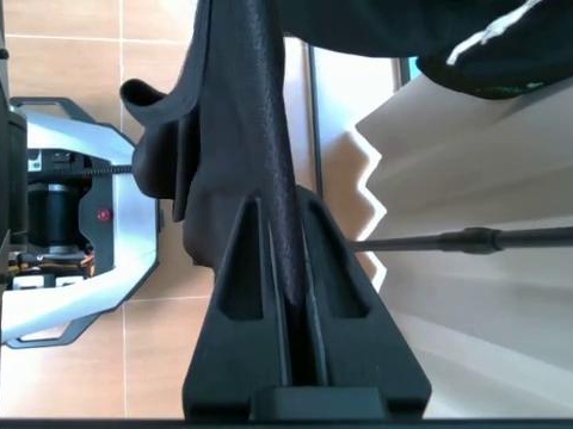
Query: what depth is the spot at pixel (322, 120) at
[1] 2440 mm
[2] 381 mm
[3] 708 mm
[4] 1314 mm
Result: 4
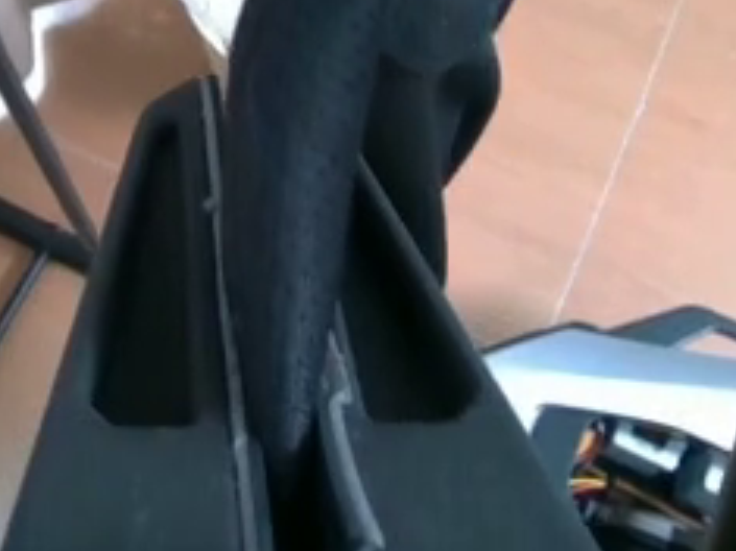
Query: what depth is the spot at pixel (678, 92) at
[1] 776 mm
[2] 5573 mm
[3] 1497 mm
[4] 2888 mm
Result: 3
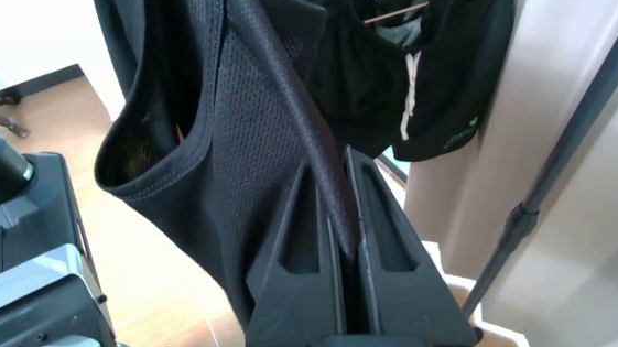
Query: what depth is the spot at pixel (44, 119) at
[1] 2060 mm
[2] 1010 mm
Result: 1
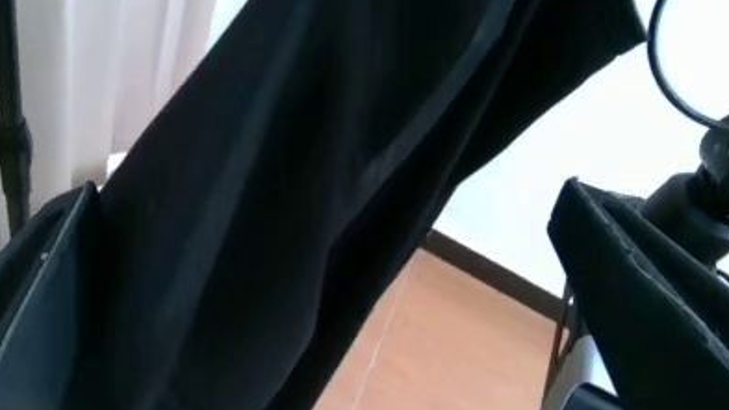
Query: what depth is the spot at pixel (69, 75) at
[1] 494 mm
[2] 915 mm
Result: 2
